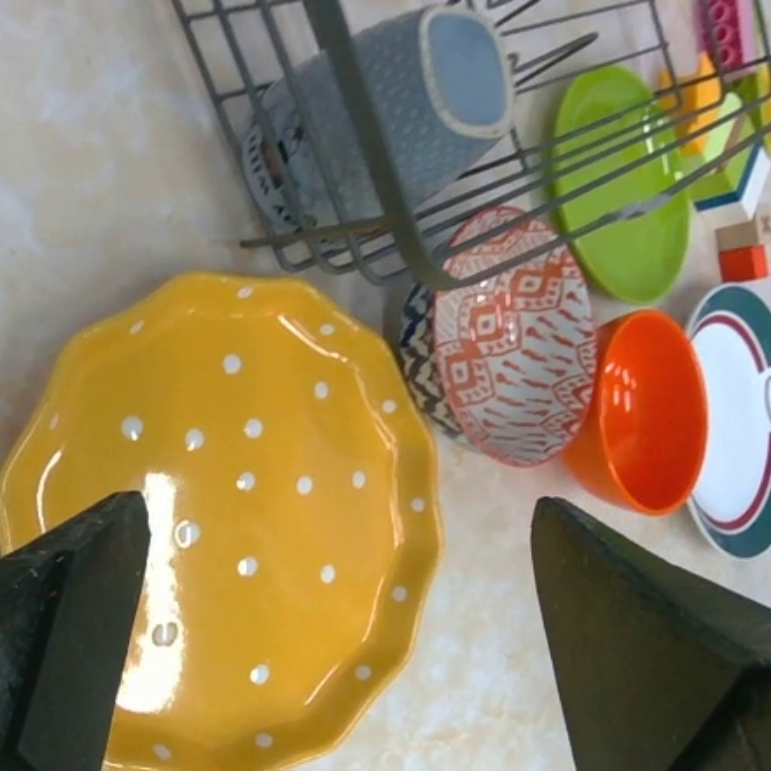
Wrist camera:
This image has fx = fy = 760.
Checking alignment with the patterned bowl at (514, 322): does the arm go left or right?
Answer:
Right
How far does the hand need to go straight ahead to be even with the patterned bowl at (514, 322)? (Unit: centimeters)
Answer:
Approximately 21.2 cm
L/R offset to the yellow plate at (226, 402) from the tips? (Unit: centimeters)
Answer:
4.3 cm left
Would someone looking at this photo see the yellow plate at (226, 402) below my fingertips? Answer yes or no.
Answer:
No
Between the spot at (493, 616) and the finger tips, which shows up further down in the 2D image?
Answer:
The spot at (493, 616)
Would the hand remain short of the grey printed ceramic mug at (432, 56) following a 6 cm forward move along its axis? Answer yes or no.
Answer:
Yes
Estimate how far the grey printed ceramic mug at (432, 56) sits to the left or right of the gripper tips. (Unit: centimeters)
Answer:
3.0 cm right
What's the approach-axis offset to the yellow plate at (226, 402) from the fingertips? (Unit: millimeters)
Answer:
Approximately 116 mm
